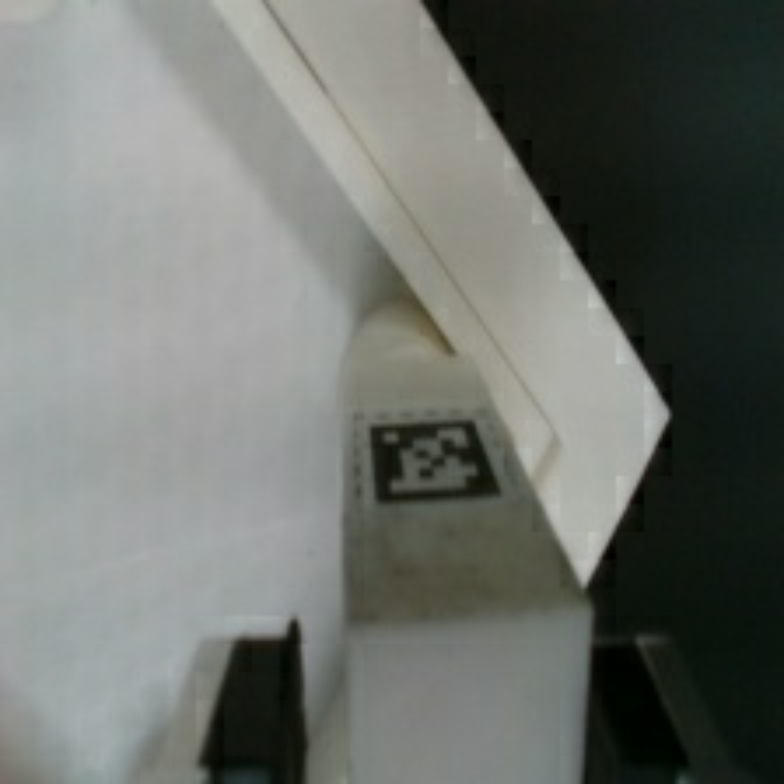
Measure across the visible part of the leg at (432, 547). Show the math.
Real size ≈ 2.9 cm
Edges: (344, 547), (558, 547)
Size in the image = 558 − 344 = 214 px
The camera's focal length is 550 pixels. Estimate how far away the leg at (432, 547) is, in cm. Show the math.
Depth = focal length × real size ÷ size in the image = 550 × 2.9 ÷ 214 = 7.5 cm
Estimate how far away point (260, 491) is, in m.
0.158
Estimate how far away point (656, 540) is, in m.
0.177
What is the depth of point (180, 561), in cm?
15.9
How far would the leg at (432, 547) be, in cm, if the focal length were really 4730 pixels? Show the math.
Depth = focal length × real size ÷ size in the image = 4730 × 2.9 ÷ 214 = 64.1 cm
